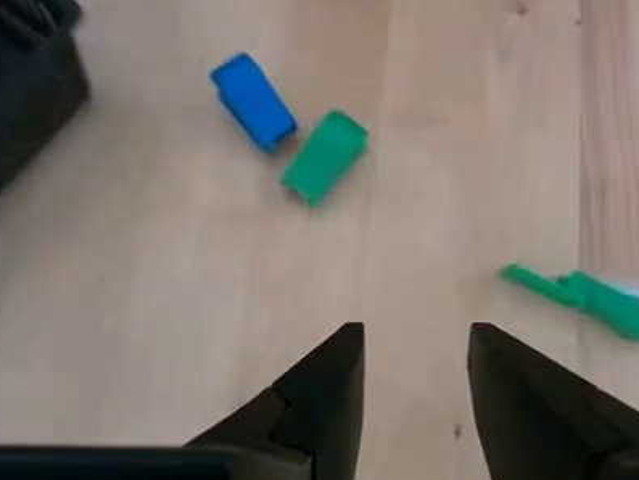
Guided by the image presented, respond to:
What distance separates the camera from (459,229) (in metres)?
0.225

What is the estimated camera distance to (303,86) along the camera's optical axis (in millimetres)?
243

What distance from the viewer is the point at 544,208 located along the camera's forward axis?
0.746ft

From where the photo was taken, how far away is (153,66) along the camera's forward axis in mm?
245

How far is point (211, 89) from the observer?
0.242 m

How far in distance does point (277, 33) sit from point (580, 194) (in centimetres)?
15.9

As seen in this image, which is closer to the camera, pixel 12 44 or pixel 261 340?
pixel 261 340

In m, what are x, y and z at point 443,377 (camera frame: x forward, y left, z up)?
(0.209, -0.051, -0.057)

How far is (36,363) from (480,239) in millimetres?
188

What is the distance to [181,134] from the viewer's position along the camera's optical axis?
0.777 feet

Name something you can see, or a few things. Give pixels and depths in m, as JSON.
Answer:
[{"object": "small green stapler", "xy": [324, 157], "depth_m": 0.215}]

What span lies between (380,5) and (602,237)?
0.152 metres

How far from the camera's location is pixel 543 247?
0.223 m

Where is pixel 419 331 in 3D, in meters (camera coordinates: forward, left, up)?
(0.214, -0.042, -0.038)

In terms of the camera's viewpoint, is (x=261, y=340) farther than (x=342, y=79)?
No

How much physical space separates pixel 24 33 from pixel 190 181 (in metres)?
0.091

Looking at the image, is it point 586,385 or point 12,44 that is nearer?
point 586,385

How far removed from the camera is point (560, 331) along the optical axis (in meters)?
0.214
